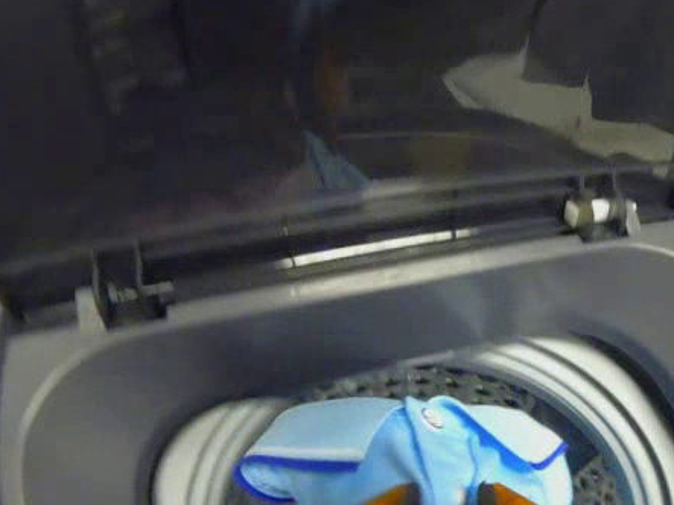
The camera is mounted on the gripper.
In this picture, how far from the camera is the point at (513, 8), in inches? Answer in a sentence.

I'd estimate 7.0in.

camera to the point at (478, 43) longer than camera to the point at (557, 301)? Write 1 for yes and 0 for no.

0

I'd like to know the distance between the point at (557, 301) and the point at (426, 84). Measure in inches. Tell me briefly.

Around 5.1in.

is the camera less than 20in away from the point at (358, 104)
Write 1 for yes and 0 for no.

1

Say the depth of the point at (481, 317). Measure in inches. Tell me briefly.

Close to 8.7in.

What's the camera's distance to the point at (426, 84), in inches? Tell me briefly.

Roughly 7.9in.

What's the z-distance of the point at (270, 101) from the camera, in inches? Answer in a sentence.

It's 7.7in away.

